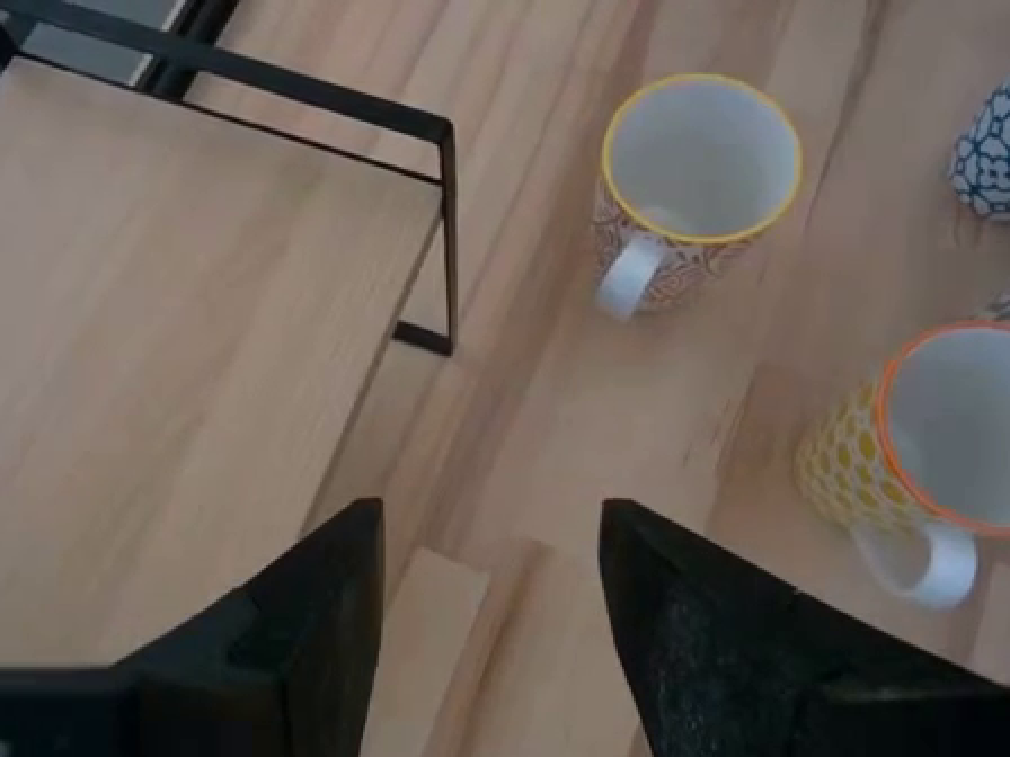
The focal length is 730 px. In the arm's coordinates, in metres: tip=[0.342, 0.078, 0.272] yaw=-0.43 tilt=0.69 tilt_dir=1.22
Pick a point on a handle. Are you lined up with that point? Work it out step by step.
Handle: pixel (630, 273)
Going straight down, the gripper lands at: (497, 632)
Gap right in the image ≈ 0.061 m
Gap up in the image ≈ 0.145 m
Image right, in the arm's axes = (cos(yaw), sin(yaw)) = (cos(-0.43), sin(-0.43)) = (0.909, -0.417)
Image up, in the arm's axes = (-sin(yaw), cos(yaw)) = (0.417, 0.909)
Move = gap right × image right + gap up × image up = 0.061 × (0.909, -0.417) + 0.145 × (0.417, 0.909) = (0.116, 0.106) m
Goal = tip + move = (0.342, 0.078) + (0.116, 0.106) = (0.458, 0.184) m
Distance to move = √(0.116² + 0.106²) = 0.157 m
Lined up (within 0.02 m)? 0.157 ≥ 0.02, so no
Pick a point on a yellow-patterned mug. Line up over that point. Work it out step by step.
Yellow-patterned mug: pixel (957, 453)
Going straight down, the gripper lands at: (497, 632)
Gap right in the image ≈ 0.195 m
Gap up in the image ≈ 0.067 m
Image right, in the arm's axes = (cos(yaw), sin(yaw)) = (cos(-0.43), sin(-0.43)) = (0.909, -0.417)
Image up, in the arm's axes = (-sin(yaw), cos(yaw)) = (0.417, 0.909)
Move = gap right × image right + gap up × image up = 0.195 × (0.909, -0.417) + 0.067 × (0.417, 0.909) = (0.205, -0.020) m
Goal = tip + move = (0.342, 0.078) + (0.205, -0.020) = (0.547, 0.058) m
Distance to move = √(0.205² + (-0.020)²) = 0.206 m
Lined up already (within 0.02 m)? 0.206 ≥ 0.02, so no
